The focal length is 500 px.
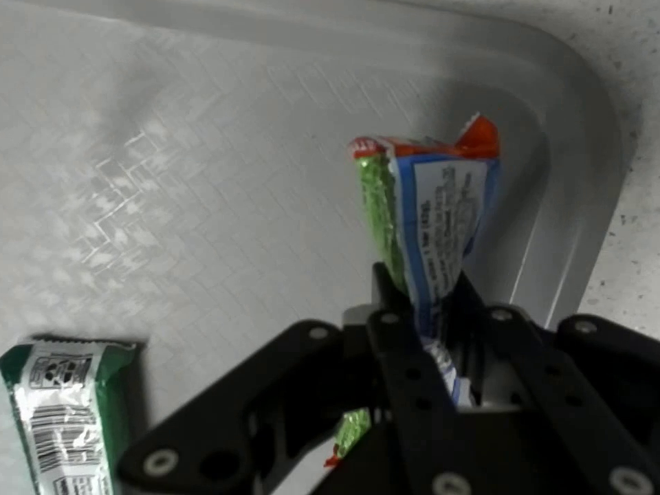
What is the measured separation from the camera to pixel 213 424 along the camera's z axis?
90mm

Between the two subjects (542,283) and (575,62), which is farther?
(542,283)

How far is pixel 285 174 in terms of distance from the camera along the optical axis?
0.197 m

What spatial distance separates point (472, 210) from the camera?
0.140m

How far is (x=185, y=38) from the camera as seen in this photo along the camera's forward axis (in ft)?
0.585

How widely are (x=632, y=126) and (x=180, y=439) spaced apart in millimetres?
195

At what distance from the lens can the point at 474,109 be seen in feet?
0.620

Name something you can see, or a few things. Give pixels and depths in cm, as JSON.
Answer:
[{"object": "grey tray", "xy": [568, 97], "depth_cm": 17.5}, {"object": "snack bar", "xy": [436, 212], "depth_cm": 13.7}, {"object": "white-labelled bar", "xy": [63, 415], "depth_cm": 20.8}]

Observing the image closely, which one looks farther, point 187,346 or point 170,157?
point 187,346

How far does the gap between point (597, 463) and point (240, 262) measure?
0.158m

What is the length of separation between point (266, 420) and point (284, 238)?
0.368 feet

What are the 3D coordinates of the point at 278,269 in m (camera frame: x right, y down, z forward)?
(-0.022, 0.009, 0.211)

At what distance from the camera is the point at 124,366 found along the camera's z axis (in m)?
0.213

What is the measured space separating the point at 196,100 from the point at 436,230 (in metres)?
0.105

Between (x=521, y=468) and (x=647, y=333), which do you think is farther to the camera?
(x=647, y=333)

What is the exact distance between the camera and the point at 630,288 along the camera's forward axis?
21.8cm

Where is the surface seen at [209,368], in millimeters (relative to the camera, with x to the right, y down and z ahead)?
(-55, 55, 227)

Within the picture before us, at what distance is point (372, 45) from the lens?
17.8 cm
